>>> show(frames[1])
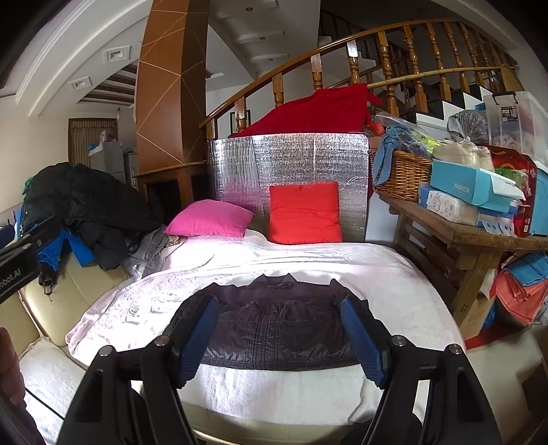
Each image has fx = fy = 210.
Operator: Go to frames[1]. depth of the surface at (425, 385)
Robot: Approx. 27cm.
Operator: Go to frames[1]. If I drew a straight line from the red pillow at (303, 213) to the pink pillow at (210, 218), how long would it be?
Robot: Approx. 53cm.
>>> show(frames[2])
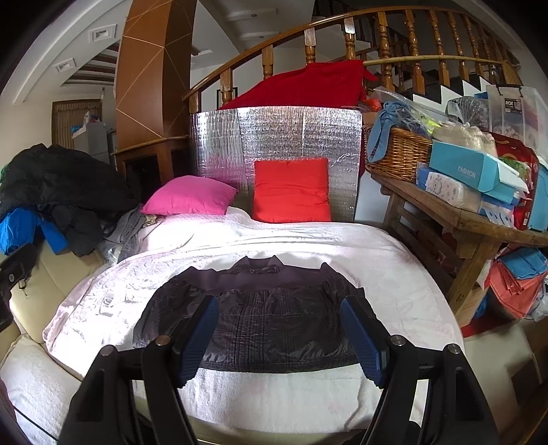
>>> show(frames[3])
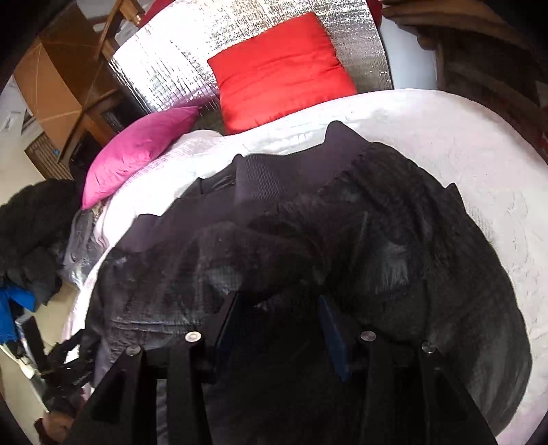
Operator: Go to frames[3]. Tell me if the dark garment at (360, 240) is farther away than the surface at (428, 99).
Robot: No.
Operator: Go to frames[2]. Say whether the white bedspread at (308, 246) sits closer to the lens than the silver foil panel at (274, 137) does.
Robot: Yes.
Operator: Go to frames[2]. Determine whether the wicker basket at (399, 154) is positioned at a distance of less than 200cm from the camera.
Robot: Yes.
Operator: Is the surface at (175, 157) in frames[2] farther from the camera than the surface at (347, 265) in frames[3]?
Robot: Yes.
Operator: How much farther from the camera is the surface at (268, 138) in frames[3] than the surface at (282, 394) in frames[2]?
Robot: 6cm.
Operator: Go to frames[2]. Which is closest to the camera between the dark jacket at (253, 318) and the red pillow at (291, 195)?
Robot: The dark jacket.
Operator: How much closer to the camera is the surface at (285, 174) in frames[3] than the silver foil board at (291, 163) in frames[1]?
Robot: 110cm.
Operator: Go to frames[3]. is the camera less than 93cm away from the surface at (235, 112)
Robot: Yes.
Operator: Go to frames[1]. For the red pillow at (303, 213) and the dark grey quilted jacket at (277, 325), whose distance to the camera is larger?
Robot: The red pillow.
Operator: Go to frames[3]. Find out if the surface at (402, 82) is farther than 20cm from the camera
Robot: Yes.
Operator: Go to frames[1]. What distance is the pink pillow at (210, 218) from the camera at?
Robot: Approx. 97cm.
